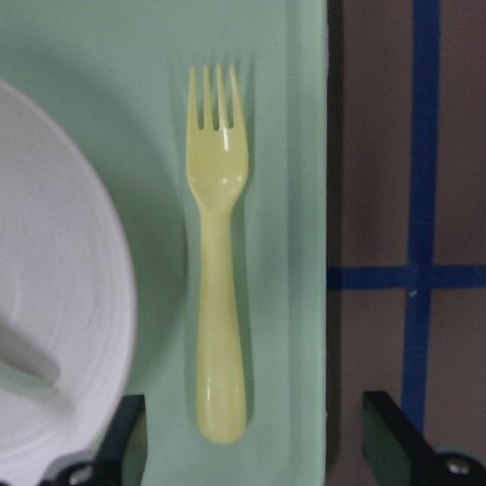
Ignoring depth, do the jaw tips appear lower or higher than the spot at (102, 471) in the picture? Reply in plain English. In the picture, the jaw tips appear higher than the spot at (102, 471).
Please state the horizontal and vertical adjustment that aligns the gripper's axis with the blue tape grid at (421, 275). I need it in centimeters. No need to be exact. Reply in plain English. Aligning the claw with the blue tape grid at (421, 275) in the end effector's frame takes 8 cm right and 4 cm up.
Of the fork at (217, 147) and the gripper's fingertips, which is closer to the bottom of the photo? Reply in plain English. The gripper's fingertips are nearer the bottom of the photo than the fork at (217, 147).
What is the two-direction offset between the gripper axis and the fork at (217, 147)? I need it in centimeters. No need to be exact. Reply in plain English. To center the fork at (217, 147) on the tool axis, the gripper moves 1 cm left and 9 cm up.
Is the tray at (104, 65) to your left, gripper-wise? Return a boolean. true
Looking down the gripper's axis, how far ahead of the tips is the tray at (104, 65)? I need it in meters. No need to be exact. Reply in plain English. The tray at (104, 65) lies ahead of the gripper tips, along the gripper axis, by 0.06 m.
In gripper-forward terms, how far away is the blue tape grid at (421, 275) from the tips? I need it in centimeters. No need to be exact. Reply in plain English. The blue tape grid at (421, 275) lies ahead of the gripper tips, along the gripper axis, by 5 cm.
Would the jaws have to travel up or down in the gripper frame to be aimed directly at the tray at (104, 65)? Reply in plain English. For pointing at the tray at (104, 65), the required vertical shift in the tool frame is up.
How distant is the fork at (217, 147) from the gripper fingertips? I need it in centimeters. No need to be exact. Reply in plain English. Measured from the fingertips, the fork at (217, 147) is 11 cm away.
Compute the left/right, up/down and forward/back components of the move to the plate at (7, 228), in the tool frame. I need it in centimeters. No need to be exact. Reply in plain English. The TCP reaches the plate at (7, 228) after a tool-frame translation of 11 cm left, 6 cm up and 6 cm forward.
